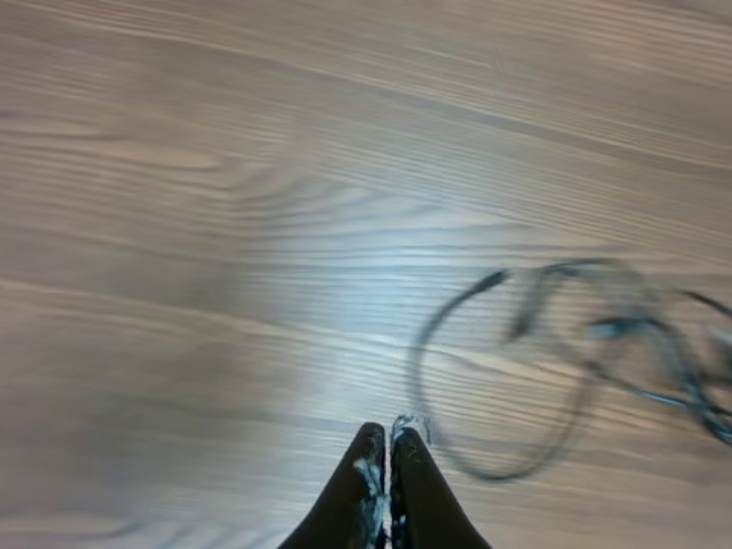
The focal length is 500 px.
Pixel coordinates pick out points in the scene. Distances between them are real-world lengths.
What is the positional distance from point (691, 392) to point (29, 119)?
0.615 metres

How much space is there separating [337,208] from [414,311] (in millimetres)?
108

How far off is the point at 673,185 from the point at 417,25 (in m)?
0.290

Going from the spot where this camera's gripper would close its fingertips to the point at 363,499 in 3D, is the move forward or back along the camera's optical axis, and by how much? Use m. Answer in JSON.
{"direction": "back", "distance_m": 0.030}

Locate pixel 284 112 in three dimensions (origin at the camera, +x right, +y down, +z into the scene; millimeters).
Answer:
(-67, -134, 414)

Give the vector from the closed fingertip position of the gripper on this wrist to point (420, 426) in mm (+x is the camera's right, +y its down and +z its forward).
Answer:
(41, 94, 320)

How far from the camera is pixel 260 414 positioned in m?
0.396

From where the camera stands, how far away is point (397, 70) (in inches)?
16.95

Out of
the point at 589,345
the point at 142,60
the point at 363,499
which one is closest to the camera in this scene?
the point at 363,499

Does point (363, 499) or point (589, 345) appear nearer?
point (363, 499)

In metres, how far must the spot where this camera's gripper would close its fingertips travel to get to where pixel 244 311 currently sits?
0.320

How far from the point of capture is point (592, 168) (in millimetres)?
454

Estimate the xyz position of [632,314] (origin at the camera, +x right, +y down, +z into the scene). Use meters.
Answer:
(0.251, 0.038, 0.450)

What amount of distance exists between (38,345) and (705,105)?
2.075 feet

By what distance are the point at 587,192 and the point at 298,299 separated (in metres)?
0.283

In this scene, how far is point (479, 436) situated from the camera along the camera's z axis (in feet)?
1.385

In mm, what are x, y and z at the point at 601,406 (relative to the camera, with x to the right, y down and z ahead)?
(216, 121, 441)

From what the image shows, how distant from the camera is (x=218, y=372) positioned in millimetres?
394

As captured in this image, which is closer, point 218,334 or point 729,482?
point 218,334

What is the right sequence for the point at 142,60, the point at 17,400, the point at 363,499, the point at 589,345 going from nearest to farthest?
the point at 363,499 → the point at 17,400 → the point at 142,60 → the point at 589,345

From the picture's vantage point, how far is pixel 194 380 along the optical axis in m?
0.391

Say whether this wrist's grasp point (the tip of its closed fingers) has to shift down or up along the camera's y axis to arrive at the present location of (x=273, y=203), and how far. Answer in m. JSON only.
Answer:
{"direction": "up", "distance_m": 0.092}

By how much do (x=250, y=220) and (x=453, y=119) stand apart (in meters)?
0.197

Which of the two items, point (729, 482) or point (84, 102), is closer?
point (84, 102)

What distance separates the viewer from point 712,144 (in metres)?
0.476

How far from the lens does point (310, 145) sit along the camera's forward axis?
415mm

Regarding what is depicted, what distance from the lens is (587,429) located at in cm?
43.7
